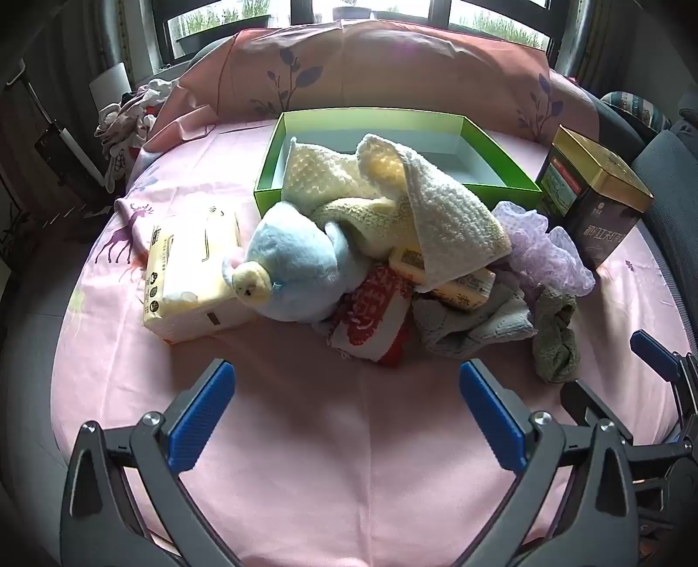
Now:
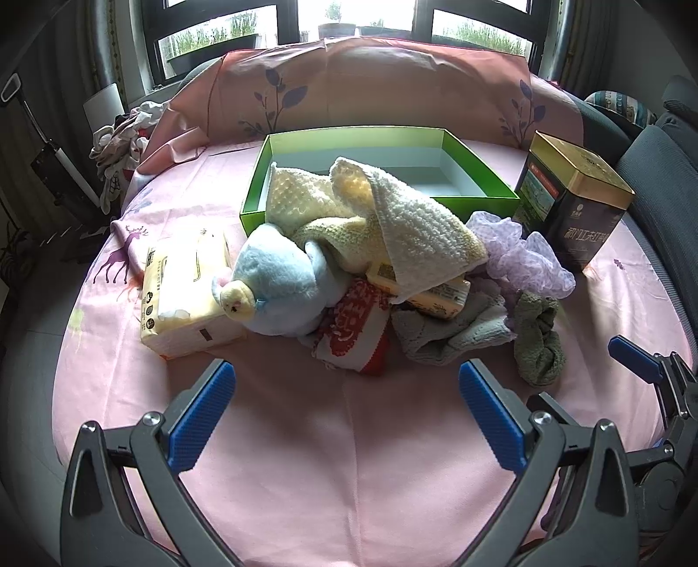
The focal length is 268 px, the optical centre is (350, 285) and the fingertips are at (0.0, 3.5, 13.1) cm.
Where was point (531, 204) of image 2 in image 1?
[551, 198]
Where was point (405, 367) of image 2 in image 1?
[423, 359]
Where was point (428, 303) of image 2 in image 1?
[451, 293]
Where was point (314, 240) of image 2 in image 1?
[335, 221]
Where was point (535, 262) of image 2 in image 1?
[560, 257]
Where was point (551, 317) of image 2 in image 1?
[569, 314]
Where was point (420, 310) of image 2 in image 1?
[442, 300]
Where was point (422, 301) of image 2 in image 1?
[446, 290]
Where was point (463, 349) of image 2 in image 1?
[484, 342]
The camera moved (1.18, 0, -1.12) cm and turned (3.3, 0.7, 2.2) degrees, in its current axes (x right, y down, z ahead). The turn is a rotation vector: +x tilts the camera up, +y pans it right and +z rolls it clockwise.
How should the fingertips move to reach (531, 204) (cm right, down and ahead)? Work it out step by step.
Match in image 1: (551, 198)
Lens distortion: too large to triangulate
Depth ≈ 24.0 cm
Right of the camera ≈ 20.3 cm
Down from the camera ≈ -9.1 cm
Offset = (right, down, depth) - fingertips = (20.3, -9.1, 24.0) - (0.0, 3.5, 13.1) = (20.3, -12.6, 10.9) cm
Between the fingers? no
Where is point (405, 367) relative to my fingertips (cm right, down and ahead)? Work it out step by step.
Match in image 1: (423, 359)
Lens distortion: small
Corrected for the turn = (423, 359) rotated by (-3.3, -0.7, -2.2) degrees = (424, 373)
Disparity in x = 424 - 405 = 19 px
Pixels from centre = 424 - 350 = 74 px
Depth = (focal length · move right - pixels from centre · move ahead) / disparity = (268 · 1.18 - 74 · (-1.12)) / 19 = (316.24 - (-82.88)) / 19 = 399.12 / 19 = 21.0 cm
Right of the camera ≈ 4.6 cm
Down from the camera ≈ 6.7 cm
Offset = (right, down, depth) - fingertips = (4.6, 6.7, 21.0) - (0.0, 3.5, 13.1) = (4.6, 3.2, 7.9) cm
Between the fingers? no
